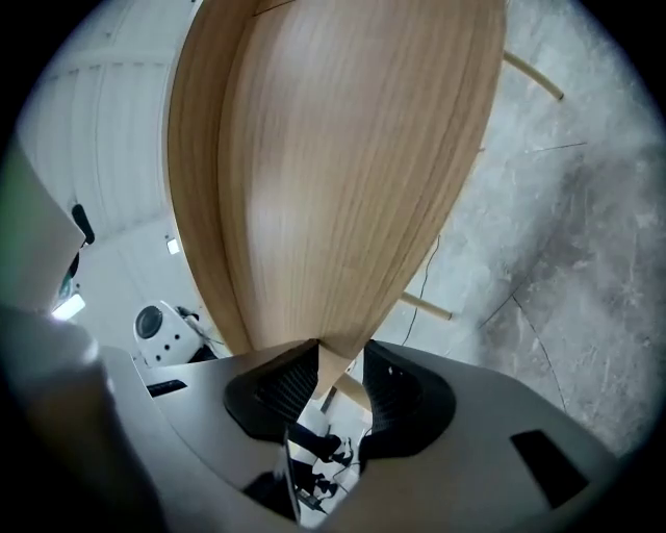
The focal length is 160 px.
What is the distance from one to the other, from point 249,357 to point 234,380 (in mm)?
19

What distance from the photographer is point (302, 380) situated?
0.079 meters

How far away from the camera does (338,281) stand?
0.080 metres

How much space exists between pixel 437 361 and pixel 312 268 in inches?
2.99

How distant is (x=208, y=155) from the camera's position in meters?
0.074

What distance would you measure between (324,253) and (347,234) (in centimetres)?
1.6

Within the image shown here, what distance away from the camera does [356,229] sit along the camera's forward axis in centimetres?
6.4

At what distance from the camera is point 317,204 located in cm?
6.7

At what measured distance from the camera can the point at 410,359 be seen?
0.064 meters

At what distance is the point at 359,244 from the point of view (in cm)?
6.6

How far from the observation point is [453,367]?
49 millimetres

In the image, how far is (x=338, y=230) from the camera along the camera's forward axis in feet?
0.221

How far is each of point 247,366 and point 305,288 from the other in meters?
0.053

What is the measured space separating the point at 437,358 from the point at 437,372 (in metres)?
0.011

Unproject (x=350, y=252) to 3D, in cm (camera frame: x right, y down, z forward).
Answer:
(0.5, -0.6, 7.0)

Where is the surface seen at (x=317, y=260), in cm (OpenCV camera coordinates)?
(-1.1, -0.2, 8.0)

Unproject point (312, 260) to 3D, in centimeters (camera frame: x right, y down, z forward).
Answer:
(-1.4, -0.2, 8.2)
